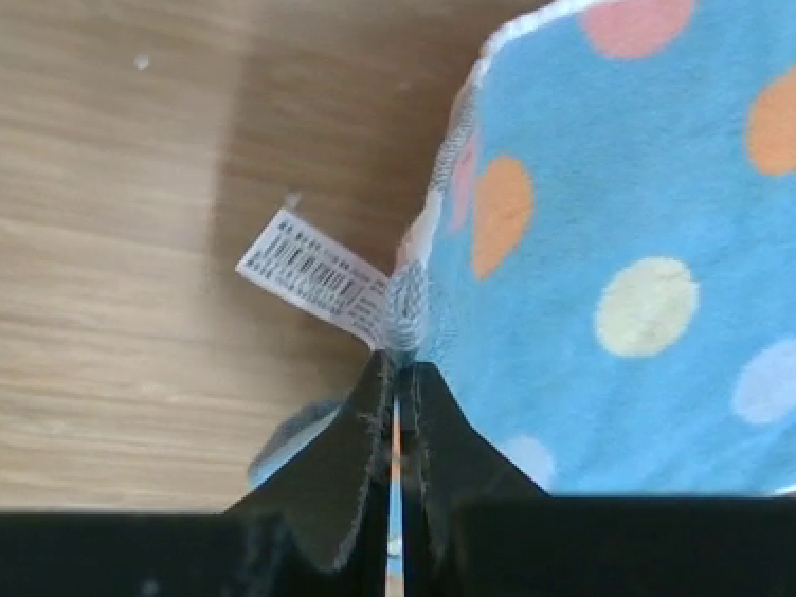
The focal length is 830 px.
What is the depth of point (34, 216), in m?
0.254
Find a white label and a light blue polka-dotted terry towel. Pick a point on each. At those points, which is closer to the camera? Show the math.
White label: pixel (295, 261), depth ≈ 28.6 cm
Light blue polka-dotted terry towel: pixel (754, 197), depth ≈ 32.9 cm
Comparison: 28.6 < 32.9
Closer: white label
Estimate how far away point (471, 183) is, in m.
0.287
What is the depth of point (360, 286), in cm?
29.8
